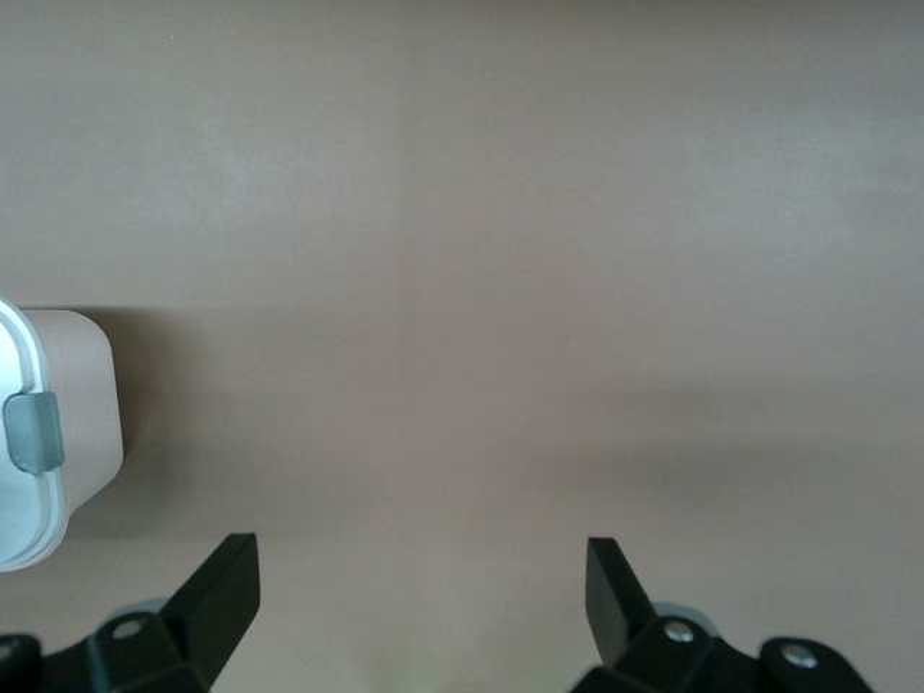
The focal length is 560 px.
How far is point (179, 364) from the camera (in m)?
0.596
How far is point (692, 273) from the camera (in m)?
0.586
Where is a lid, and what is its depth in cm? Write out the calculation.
Location: (33, 511)
Opposite edges: (33, 329), (33, 562)
Apparent size = 562 - 329 = 233 px
Real size ≈ 19.4 cm
Depth = focal length · real size / apparent size = 560 · 19.4 / 233 = 46.6 cm
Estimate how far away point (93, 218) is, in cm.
57.1
